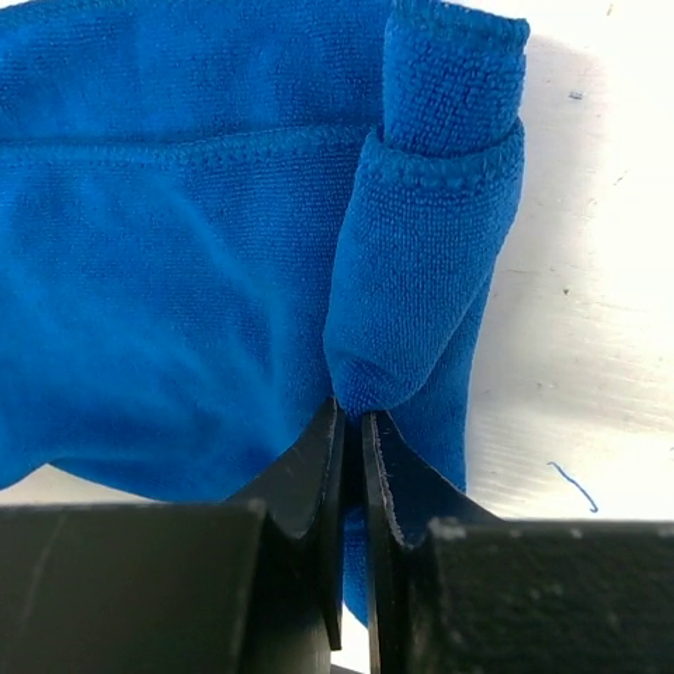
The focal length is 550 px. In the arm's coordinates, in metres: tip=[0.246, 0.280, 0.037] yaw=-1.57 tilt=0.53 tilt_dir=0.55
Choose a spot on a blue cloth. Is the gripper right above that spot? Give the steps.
Blue cloth: pixel (190, 218)
Spot straight below the gripper: (383, 362)
Gap right in the image: about -0.048 m
Gap up in the image: about 0.048 m
Image right, in the arm's axes = (cos(yaw), sin(yaw)) = (cos(-1.57), sin(-1.57)) = (0.001, -1.000)
Image up, in the arm's axes = (-sin(yaw), cos(yaw)) = (1.000, 0.001)
Move = gap right * image right + gap up * image up = -0.048 * (0.001, -1.000) + 0.048 * (1.000, 0.001) = (0.048, 0.048) m
New position = tip + move = (0.246, 0.280) + (0.048, 0.048) = (0.294, 0.328) m
Distance to move = sqrt(0.048^2 + 0.048^2) = 0.068 m
Lined up (within 0.02 m)? 0.068 >= 0.02, so no
